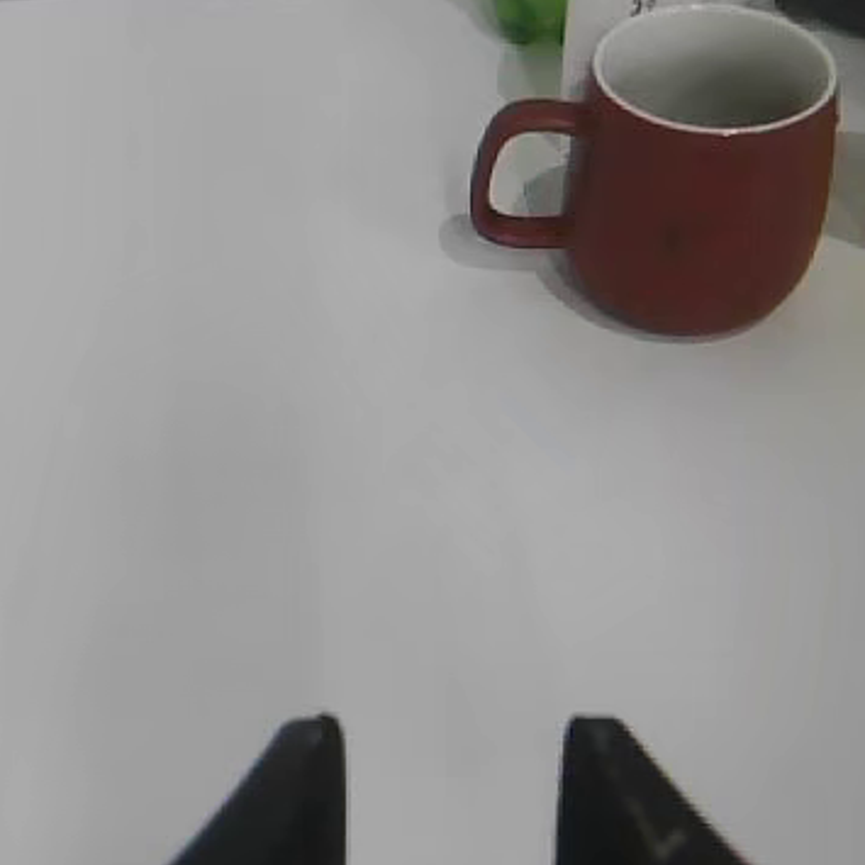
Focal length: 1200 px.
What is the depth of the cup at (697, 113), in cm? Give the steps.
Real size: about 10.5 cm
Edge pixels: (589, 294), (759, 12)
Apparent size = sqrt((759 - 589)^2 + (294 - 12)^2) = 329 px
Distance = focal length * real size / apparent size = 1200 * 10.5 / 329 = 38.3 cm
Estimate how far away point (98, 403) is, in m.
0.40
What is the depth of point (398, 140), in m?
0.50
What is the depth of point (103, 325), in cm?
42.8
